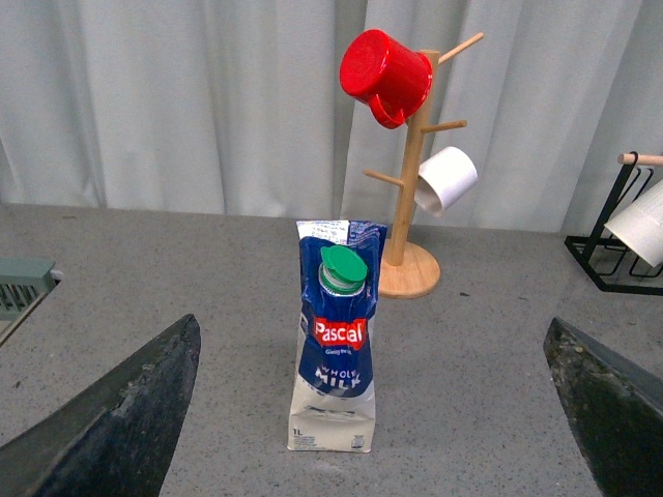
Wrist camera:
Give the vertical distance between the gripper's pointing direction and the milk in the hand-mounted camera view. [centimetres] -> 13.0 cm down.
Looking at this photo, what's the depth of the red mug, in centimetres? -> 37.8 cm.
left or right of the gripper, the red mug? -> Right.
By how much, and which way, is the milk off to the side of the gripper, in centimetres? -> 0.8 cm to the left.
